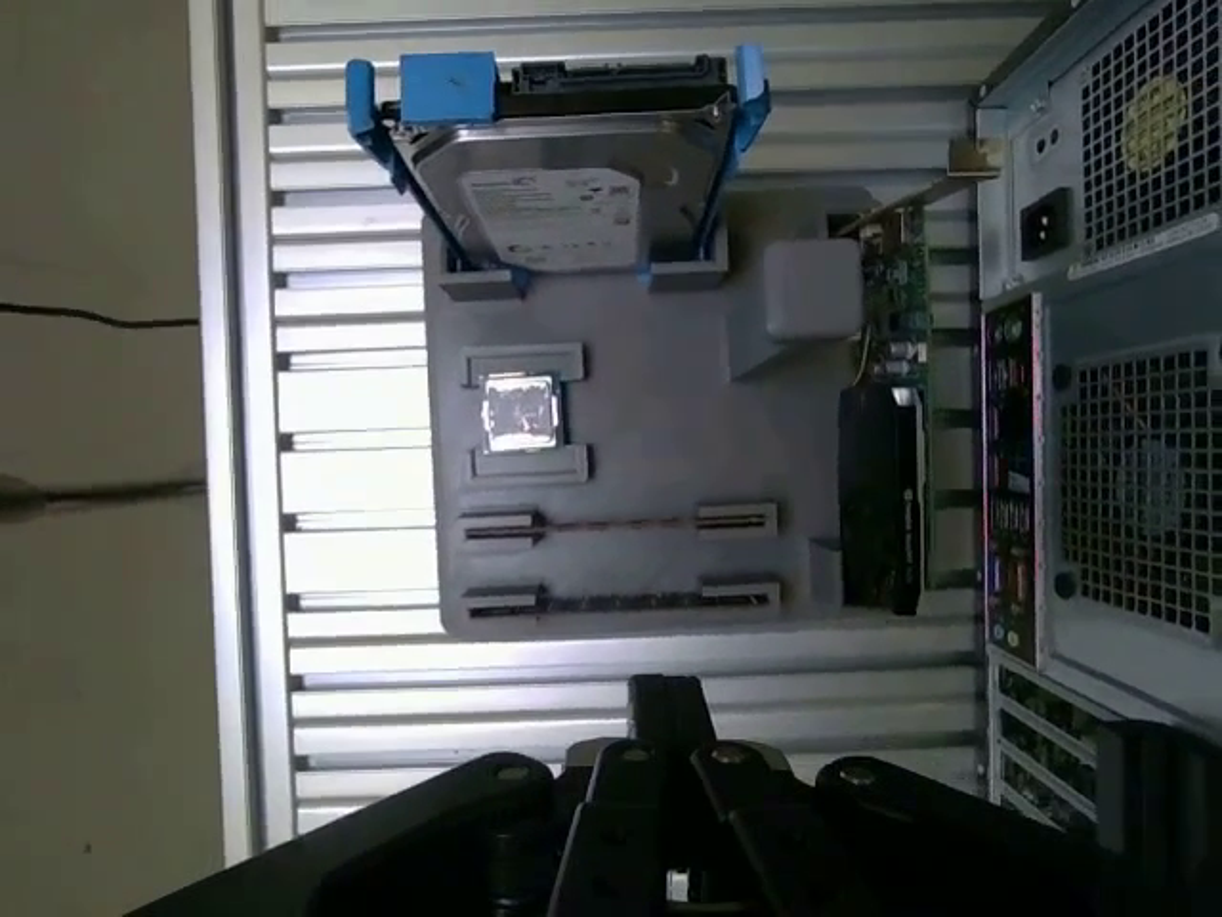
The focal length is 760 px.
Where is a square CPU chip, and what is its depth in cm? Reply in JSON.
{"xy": [520, 409], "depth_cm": 34.8}
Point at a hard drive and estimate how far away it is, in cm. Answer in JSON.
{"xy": [558, 167], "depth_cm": 23.6}
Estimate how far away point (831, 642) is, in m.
0.37
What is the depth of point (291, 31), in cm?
36.4
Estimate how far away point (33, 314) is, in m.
1.16
